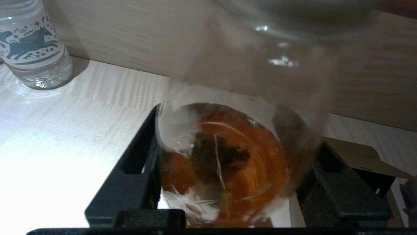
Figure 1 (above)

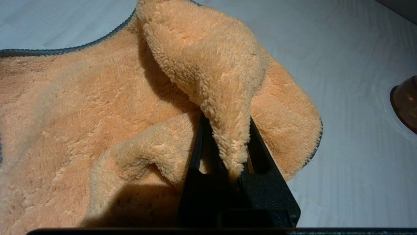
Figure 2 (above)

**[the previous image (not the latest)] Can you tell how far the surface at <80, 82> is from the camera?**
28.6 centimeters

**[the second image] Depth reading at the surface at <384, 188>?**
17.3 centimeters

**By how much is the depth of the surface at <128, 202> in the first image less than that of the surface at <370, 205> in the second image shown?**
9.3 centimeters

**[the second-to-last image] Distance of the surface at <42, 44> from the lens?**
22.9 centimeters

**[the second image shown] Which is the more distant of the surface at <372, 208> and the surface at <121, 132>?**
the surface at <372, 208>

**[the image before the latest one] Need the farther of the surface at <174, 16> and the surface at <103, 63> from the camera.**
the surface at <103, 63>

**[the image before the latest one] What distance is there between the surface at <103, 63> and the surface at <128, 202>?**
29.6 centimeters

